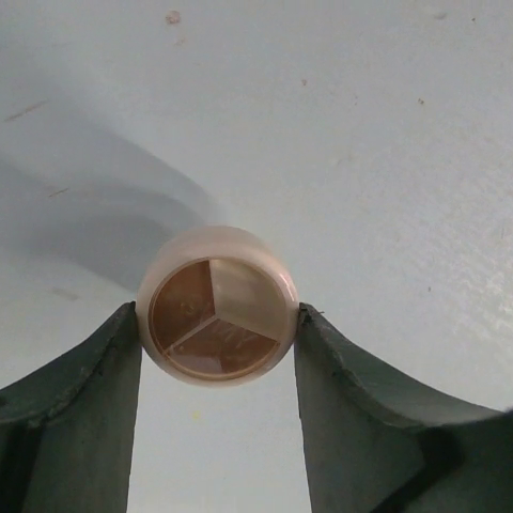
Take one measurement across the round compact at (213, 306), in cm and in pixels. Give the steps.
Physical span ≈ 4.7 cm
Endpoints: (136, 306), (297, 306)
Span in the image = 297 - 136 = 161 px
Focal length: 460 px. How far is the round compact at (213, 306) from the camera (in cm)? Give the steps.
Depth = focal length · physical span / span in the image = 460 · 4.7 / 161 = 13.4 cm
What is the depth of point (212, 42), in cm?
14.7
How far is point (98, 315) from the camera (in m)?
0.178
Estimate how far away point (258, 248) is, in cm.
13.2
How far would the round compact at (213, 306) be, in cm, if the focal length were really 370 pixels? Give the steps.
Depth = focal length · physical span / span in the image = 370 · 4.7 / 161 = 10.8 cm
